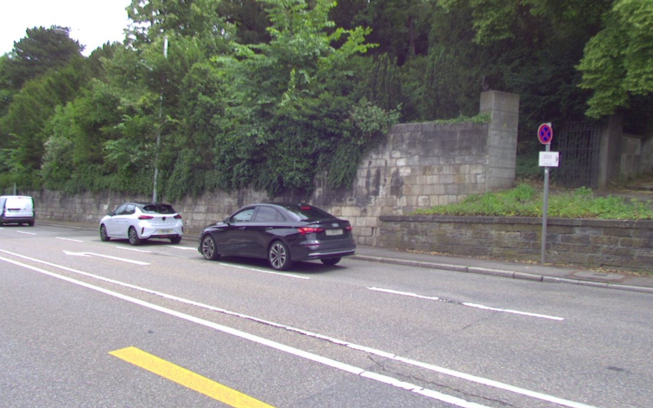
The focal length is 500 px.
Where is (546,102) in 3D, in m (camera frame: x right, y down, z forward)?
(7.28, -3.28, 16.39)

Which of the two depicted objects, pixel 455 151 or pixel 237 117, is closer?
pixel 455 151

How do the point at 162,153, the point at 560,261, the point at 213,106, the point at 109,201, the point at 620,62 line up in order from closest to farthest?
1. the point at 560,261
2. the point at 620,62
3. the point at 213,106
4. the point at 162,153
5. the point at 109,201

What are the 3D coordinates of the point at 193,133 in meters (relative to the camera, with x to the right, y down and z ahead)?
(-5.60, -2.88, 20.78)

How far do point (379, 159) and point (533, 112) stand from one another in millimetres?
6911

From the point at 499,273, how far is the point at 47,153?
114ft

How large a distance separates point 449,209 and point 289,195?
19.8ft

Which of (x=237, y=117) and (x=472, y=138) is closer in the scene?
(x=472, y=138)

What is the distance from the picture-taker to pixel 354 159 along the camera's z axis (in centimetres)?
1451

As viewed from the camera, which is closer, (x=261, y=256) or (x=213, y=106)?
(x=261, y=256)

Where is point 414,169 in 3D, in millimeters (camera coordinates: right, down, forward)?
(2432, -940, 13643)

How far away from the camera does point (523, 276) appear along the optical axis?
31.8 feet

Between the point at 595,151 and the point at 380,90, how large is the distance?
7331mm

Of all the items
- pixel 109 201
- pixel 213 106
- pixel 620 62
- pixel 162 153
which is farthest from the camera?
pixel 109 201

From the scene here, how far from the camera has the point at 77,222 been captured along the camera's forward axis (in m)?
31.4

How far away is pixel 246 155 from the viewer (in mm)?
17576

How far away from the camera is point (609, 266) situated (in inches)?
392

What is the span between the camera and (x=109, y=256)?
13160 mm

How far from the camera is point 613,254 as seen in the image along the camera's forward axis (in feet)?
32.5

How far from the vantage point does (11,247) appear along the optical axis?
15595 millimetres

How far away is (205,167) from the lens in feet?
66.8

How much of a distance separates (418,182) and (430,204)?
2.17 feet

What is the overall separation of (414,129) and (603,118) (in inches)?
256
